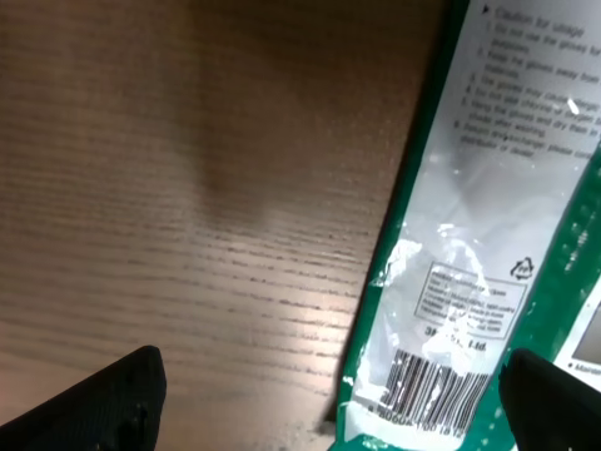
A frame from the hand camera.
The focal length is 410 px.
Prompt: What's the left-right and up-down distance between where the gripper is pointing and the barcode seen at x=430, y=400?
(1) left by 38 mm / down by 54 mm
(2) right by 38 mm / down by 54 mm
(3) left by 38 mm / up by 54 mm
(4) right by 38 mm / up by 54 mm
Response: (2)

